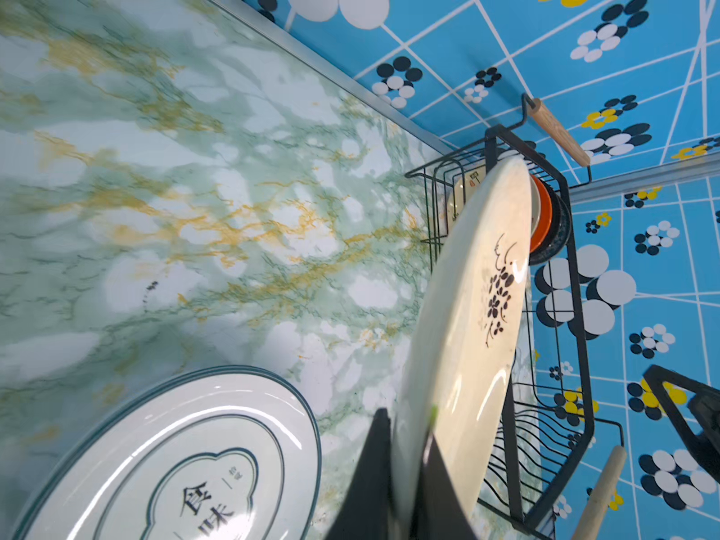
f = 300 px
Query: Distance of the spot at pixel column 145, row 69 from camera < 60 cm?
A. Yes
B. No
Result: A
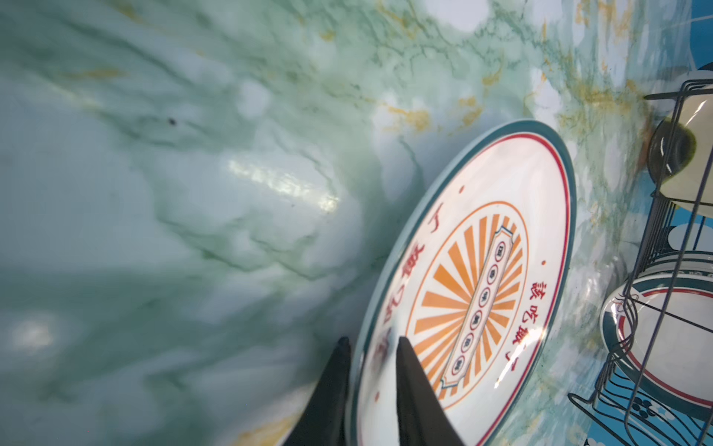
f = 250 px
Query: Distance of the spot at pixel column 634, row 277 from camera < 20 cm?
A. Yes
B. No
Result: B
